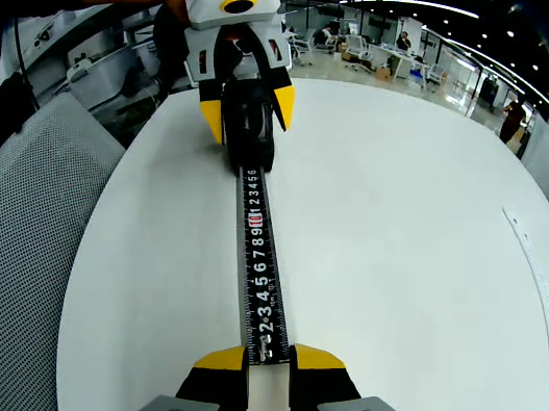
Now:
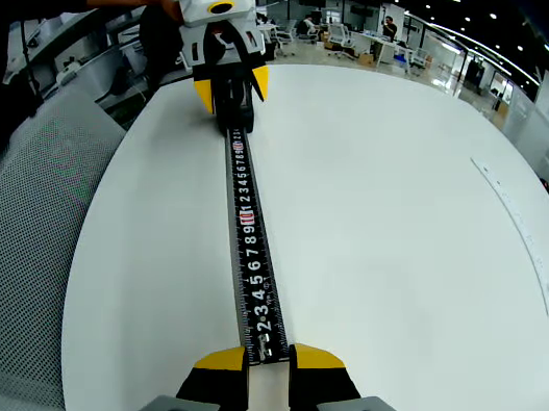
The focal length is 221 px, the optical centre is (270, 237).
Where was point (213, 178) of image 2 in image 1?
[218, 236]
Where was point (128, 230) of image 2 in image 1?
[119, 291]
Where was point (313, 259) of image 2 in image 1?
hidden
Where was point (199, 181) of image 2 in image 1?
[201, 239]
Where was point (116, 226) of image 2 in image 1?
[105, 281]
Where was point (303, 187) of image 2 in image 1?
[329, 262]
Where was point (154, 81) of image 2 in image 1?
[166, 85]
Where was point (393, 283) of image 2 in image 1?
[414, 382]
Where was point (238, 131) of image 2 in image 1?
[253, 171]
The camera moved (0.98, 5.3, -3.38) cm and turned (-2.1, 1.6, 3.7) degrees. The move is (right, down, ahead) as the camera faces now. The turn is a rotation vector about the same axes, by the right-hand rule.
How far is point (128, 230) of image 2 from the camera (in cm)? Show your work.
Same point in image 1: (119, 291)
Lens distortion: too large to triangulate
Depth ≈ 17.5 cm
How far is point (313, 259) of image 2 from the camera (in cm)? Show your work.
Same point in image 1: hidden, so can't triangulate
Depth ≈ 15.3 cm
